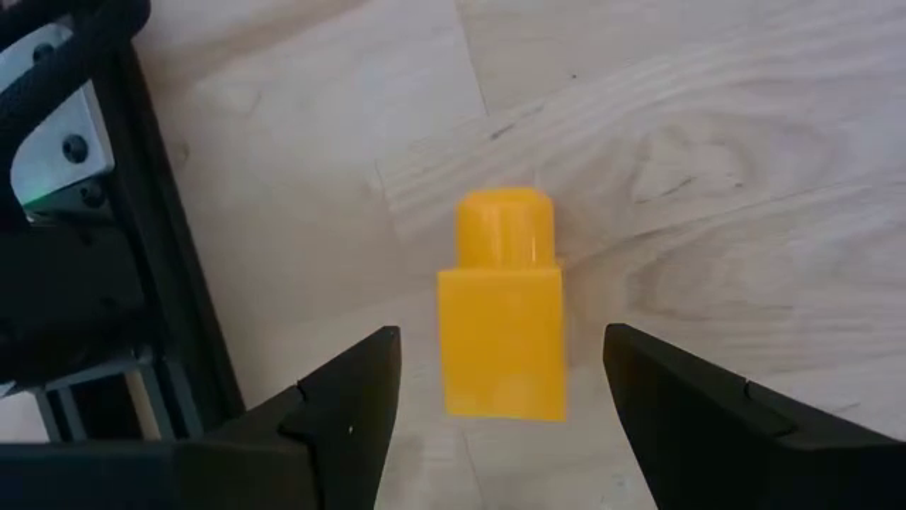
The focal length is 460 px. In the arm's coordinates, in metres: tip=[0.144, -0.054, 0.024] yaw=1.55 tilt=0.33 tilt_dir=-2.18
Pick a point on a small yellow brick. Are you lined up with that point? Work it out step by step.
Small yellow brick: pixel (501, 325)
Where the gripper would land: (507, 325)
Error right in the image ≈ -0.001 m
Error up in the image ≈ 0.000 m
Image right, in the arm's axes = (cos(yaw), sin(yaw)) = (cos(1.55), sin(1.55)) = (0.021, 1.000)
Image up, in the arm's axes = (-sin(yaw), cos(yaw)) = (-1.000, 0.021)
Move = error right × image right + error up × image up = -0.001 × (0.021, 1.000) + 0.000 × (-1.000, 0.021) = (0.000, -0.001) m
New position = tip + move = (0.144, -0.054) + (0.000, -0.001) = (0.144, -0.055) m
Length of the move = √(0.000² + (-0.001)²) = 0.001 m
Lined up (within 0.02 m)? 0.001 < 0.02, so yes
